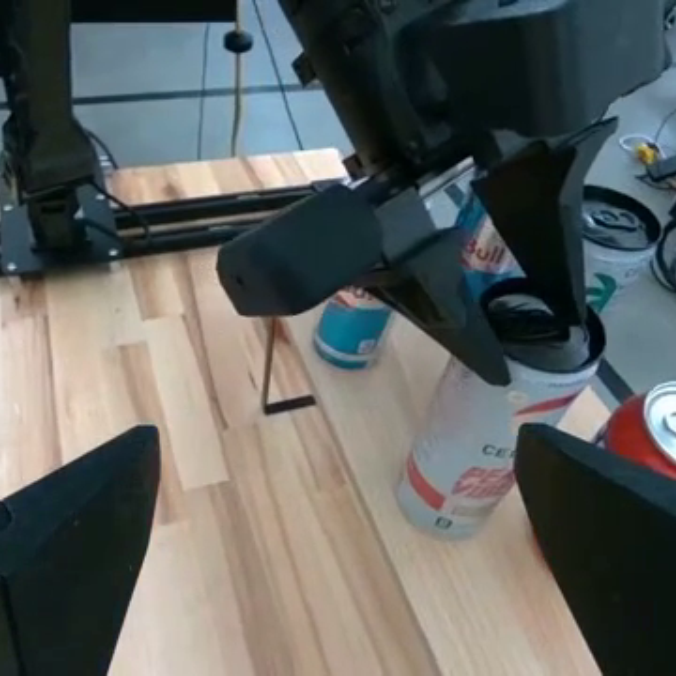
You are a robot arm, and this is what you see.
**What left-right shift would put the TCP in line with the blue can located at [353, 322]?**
Right by 3.2 centimeters.

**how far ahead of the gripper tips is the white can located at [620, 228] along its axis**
21.4 centimeters.

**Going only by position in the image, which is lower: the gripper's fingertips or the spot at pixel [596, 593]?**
The spot at pixel [596, 593].

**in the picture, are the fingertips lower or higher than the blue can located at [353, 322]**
Lower.

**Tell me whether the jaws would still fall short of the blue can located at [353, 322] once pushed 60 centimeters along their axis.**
No.

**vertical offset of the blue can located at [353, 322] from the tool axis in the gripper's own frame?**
Down by 6.9 centimeters.

